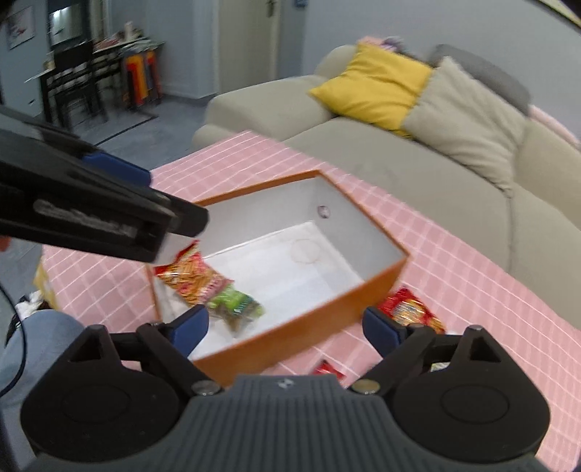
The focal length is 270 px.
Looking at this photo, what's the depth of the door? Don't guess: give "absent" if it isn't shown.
209.0 cm.
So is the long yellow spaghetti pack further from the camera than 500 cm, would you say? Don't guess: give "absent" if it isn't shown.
absent
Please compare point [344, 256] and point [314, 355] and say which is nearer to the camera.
Point [314, 355].
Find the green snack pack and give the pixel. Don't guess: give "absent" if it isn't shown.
[236, 304]
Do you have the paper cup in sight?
No.
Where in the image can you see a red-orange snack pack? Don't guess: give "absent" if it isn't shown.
[192, 278]
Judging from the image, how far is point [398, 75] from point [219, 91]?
184.5 cm.
